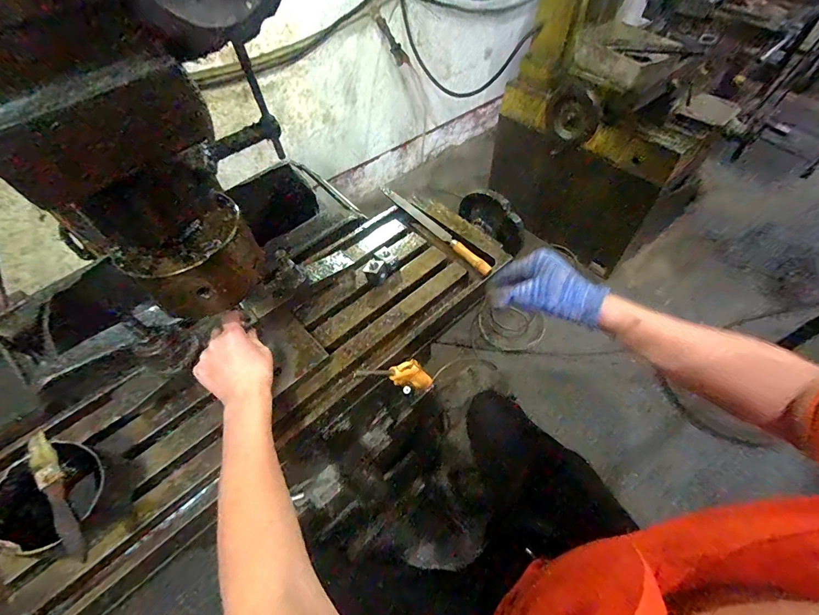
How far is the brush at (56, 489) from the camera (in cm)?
39.9
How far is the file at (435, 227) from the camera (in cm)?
66.7
